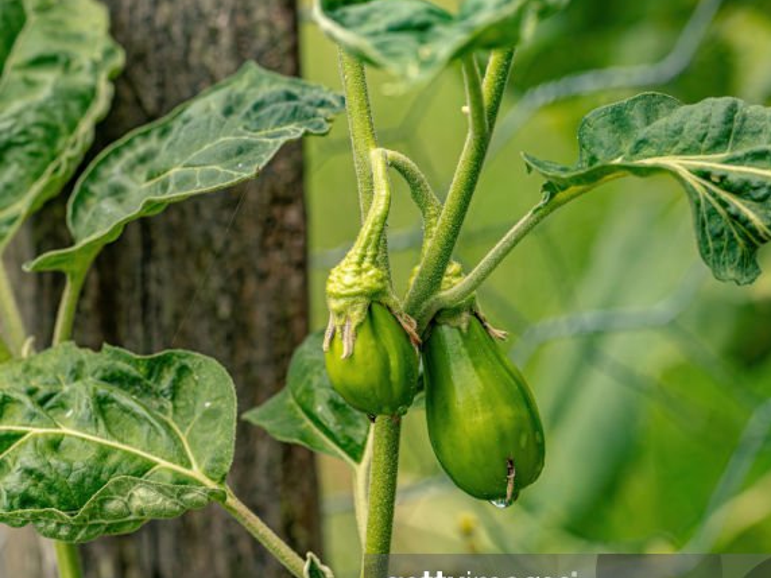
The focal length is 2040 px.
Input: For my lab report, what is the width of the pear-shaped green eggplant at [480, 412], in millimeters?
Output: Looks like 35mm.
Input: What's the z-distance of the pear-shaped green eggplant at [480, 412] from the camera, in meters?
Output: Around 0.644m.
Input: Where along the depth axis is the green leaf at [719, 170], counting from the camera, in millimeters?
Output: That's 639mm.
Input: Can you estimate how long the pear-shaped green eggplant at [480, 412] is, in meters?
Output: That's around 0.061m.
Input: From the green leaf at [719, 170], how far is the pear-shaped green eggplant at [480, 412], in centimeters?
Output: About 10.6cm apart.
